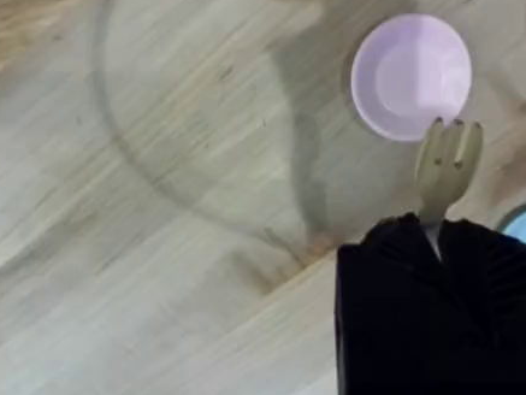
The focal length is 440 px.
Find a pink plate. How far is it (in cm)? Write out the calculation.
Location: (412, 66)
Edge pixels: (357, 107), (465, 44)
Apparent size = √((465 - 357)² + (107 - 44)²) = 125 px
Actual size ≈ 7.9 cm
Depth = focal length · actual size / apparent size = 440 · 7.9 / 125 = 27.8 cm
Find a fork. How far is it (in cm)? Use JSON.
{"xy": [451, 147], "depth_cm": 19.4}
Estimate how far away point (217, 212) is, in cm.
31.6
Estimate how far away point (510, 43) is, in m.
0.293
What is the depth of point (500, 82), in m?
0.301
